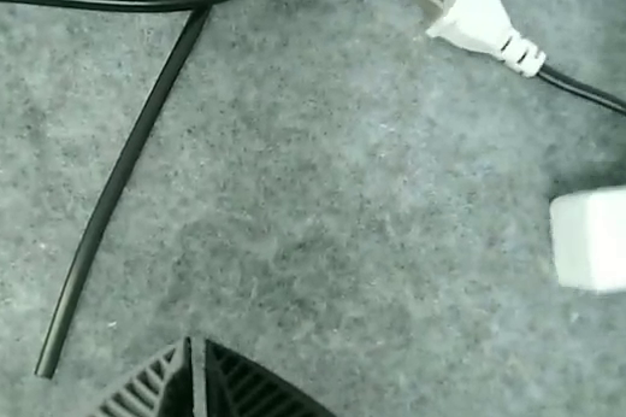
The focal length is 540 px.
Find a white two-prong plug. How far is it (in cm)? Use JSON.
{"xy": [473, 11], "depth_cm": 17.6}
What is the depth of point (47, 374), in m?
0.151
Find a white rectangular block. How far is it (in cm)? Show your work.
Pixel: (592, 236)
Opposite edges: (592, 191), (592, 291)
Size in the image = 291 - 191 = 100 px
True size ≈ 3.2 cm
Depth = focal length × true size / size in the image = 540 × 3.2 / 100 = 17.3 cm
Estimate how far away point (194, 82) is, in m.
0.170
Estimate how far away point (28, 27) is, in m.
0.165
